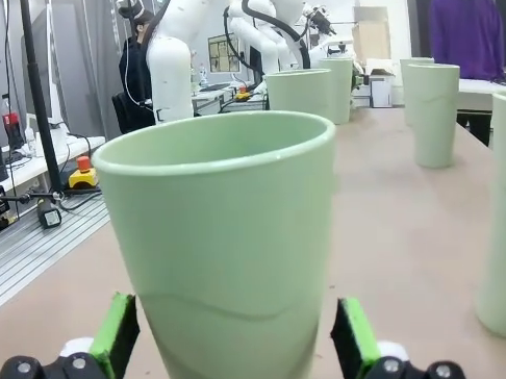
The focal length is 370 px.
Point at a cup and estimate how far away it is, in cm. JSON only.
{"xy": [226, 259], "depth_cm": 11.0}
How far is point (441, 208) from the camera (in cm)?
40.2
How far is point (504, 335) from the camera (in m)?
0.195
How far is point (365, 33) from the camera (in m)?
2.170
